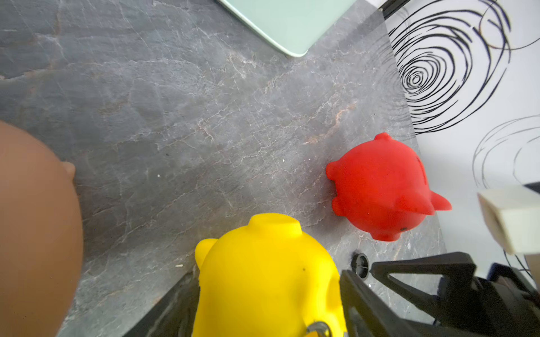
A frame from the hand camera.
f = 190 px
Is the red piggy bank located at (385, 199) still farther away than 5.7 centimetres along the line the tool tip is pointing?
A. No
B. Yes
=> B
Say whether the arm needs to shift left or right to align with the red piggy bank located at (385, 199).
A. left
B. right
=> B
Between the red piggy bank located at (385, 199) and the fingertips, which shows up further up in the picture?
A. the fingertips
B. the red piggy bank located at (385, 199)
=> B
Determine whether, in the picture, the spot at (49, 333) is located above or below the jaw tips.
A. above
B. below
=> B
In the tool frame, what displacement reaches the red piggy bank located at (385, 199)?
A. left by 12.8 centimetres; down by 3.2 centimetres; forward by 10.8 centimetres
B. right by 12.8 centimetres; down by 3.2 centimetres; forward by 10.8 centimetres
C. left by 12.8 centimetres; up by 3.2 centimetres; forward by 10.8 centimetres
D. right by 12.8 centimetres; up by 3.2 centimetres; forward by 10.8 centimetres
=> B
